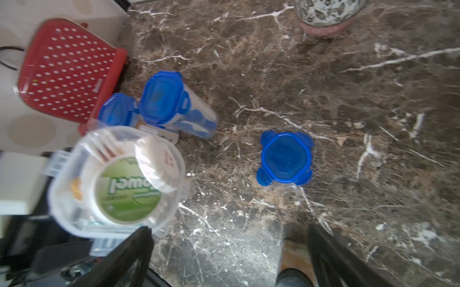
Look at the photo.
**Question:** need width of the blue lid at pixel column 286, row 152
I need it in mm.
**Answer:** 84 millimetres

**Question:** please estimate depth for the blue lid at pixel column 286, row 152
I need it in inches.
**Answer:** 12 inches

